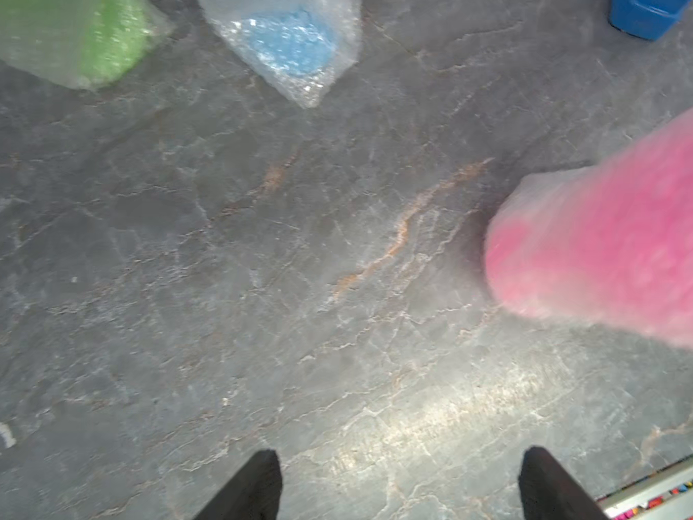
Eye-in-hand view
Seen from the camera, the spot at pixel column 168, row 507 lies at a depth of 28.7 cm.
Measured from the camera, the spot at pixel column 293, row 216 is 29.4 cm away.
The direct distance between the spot at pixel column 204, row 344 and the spot at pixel column 640, row 465 works out to 39.2 cm.
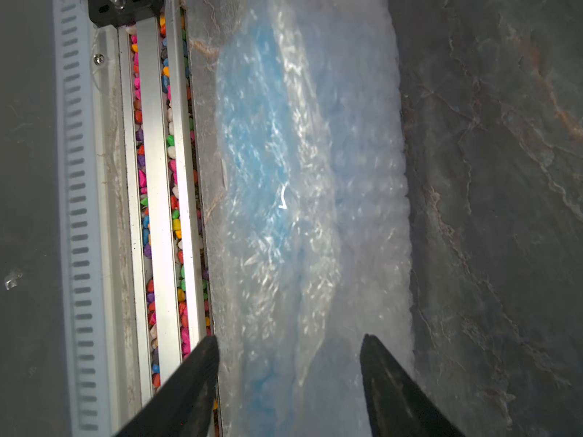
Seen from the camera, the spot at pixel column 215, row 283 lies at a depth of 19.4 cm.
Measured from the camera, the spot at pixel column 475, row 84 is 16.8 cm away.
The direct distance between the spot at pixel column 290, row 374 and the spot at pixel column 114, row 35 works out to 31.0 cm.
